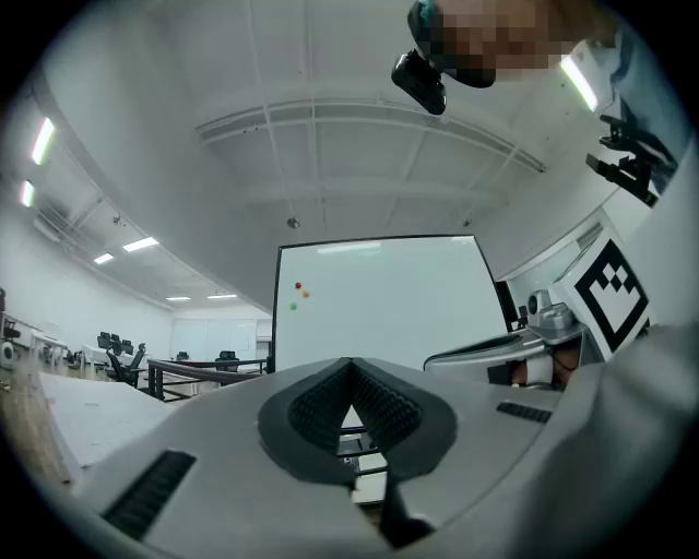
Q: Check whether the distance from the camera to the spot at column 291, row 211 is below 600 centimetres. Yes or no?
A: Yes.
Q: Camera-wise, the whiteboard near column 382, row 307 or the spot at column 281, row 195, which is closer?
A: The whiteboard near column 382, row 307.
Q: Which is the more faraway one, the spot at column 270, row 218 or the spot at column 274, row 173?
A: The spot at column 270, row 218.
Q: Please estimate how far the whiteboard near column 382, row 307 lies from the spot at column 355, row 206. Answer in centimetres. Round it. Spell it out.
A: Two hundred seventy centimetres.
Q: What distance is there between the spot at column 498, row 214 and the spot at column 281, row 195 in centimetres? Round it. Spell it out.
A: Four hundred ninety-nine centimetres.
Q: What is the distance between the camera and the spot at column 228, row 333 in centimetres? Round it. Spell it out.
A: Four hundred forty-nine centimetres.
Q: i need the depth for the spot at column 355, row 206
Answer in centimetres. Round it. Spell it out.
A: Two hundred ninety-six centimetres.
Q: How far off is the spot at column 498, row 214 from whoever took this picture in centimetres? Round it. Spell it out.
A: Three hundred eighteen centimetres.
